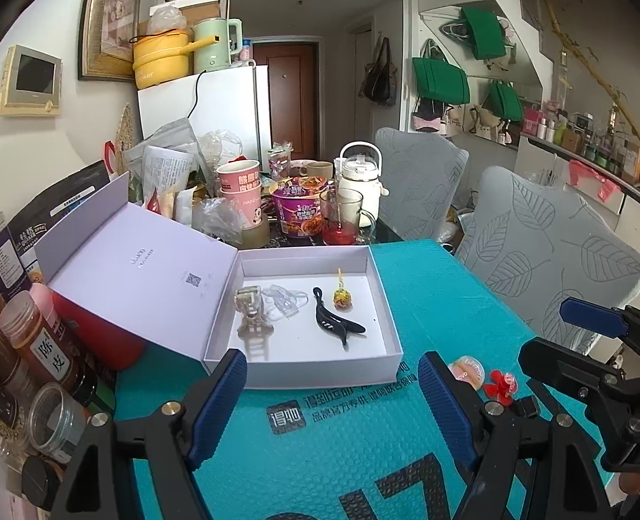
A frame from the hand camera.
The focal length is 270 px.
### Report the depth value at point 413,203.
827 mm

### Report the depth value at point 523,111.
1677 mm

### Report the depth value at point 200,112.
834 mm

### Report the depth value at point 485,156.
1838 mm

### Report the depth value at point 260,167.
1042 mm

